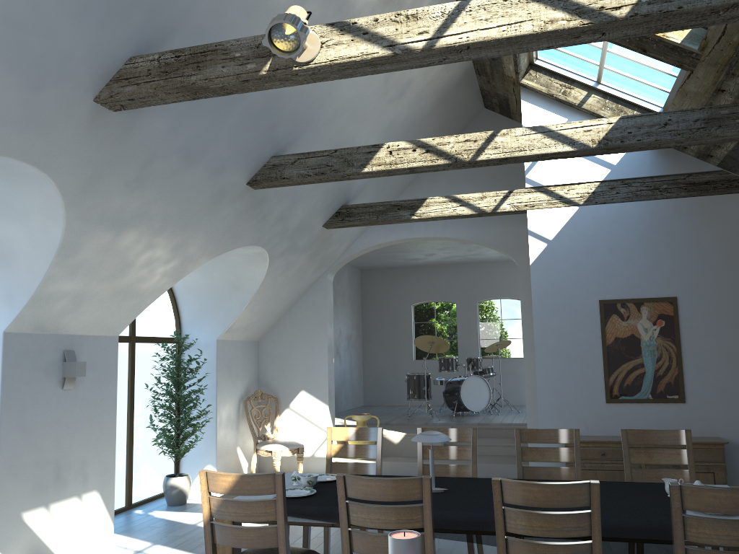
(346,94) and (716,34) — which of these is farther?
(346,94)

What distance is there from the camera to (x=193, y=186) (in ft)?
16.8

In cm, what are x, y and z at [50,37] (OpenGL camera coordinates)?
(-163, 122, -327)

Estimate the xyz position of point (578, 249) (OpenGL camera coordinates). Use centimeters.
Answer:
(219, 29, -671)

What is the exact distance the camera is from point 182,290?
25.6 ft

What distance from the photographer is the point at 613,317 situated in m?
6.55

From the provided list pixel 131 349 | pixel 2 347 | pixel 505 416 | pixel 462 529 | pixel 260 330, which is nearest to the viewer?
pixel 462 529

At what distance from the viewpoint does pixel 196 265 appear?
6.10m

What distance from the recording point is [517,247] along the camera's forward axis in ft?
26.7

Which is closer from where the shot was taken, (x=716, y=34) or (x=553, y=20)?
(x=553, y=20)

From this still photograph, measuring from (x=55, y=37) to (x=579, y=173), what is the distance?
5210 millimetres

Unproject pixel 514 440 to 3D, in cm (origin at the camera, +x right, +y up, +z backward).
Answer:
(207, -234, -917)

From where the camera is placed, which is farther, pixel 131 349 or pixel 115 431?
pixel 131 349

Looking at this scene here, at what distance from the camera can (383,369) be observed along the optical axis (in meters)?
13.7

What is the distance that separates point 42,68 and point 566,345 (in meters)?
5.31

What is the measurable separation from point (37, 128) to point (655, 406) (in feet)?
19.2

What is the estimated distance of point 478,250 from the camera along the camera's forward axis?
11827 mm

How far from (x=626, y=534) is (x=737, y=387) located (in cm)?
384

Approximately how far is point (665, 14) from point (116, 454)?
6317 mm

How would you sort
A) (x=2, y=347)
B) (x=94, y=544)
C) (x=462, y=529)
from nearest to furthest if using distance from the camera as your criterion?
(x=462, y=529) < (x=2, y=347) < (x=94, y=544)

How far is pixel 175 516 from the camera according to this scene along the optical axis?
21.2 feet

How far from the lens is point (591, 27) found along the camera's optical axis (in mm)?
3035

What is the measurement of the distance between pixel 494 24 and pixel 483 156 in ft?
6.56
